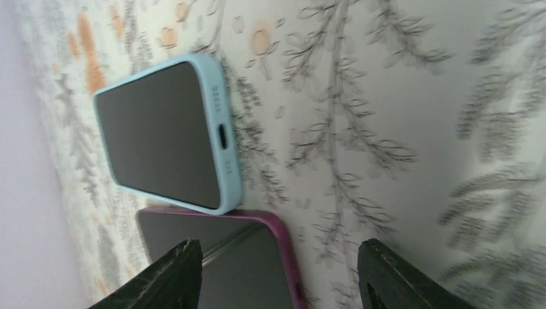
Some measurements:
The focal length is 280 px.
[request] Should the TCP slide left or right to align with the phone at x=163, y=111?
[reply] Left, as far as I can tell.
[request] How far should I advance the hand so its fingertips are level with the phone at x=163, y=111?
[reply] The phone at x=163, y=111: 6.7 cm.
